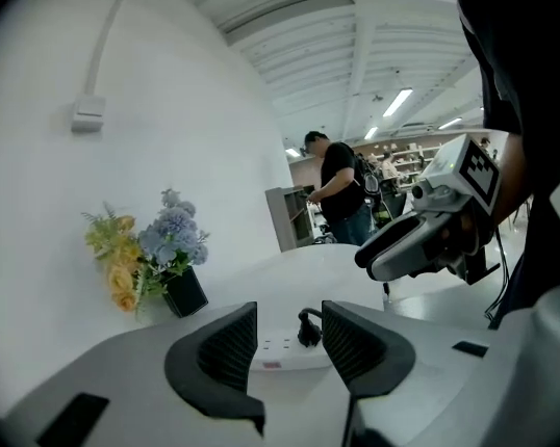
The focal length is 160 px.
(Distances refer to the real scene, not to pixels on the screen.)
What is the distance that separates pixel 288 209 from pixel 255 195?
38.4 centimetres

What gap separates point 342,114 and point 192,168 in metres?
3.49

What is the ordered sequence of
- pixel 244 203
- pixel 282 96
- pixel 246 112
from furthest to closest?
pixel 282 96 > pixel 246 112 > pixel 244 203

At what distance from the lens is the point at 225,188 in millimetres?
762

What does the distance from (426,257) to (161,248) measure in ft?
1.23

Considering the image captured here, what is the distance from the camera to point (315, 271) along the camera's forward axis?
444mm

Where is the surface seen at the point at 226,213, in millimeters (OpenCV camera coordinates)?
(-259, -48, 739)

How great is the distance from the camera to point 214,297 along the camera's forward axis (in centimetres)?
43.2

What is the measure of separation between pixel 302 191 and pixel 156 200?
1.46 m

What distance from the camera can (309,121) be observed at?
117.02 inches

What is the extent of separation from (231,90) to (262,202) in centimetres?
88.8

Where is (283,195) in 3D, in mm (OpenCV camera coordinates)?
(27, -217, 1212)

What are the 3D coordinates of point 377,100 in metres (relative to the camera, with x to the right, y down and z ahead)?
(1.820, -2.384, 2.220)

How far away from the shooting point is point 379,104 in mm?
2361

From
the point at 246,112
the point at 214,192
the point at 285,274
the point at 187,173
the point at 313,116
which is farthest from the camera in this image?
the point at 313,116

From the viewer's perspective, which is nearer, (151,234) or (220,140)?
(151,234)

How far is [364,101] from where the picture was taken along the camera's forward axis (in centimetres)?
229.2

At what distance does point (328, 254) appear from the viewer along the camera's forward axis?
536mm

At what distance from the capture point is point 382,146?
3557 millimetres

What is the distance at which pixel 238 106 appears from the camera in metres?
1.03

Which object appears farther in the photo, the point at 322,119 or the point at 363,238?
the point at 322,119

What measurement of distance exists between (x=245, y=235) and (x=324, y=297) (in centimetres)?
61.4

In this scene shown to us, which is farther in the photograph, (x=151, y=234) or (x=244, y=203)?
(x=244, y=203)
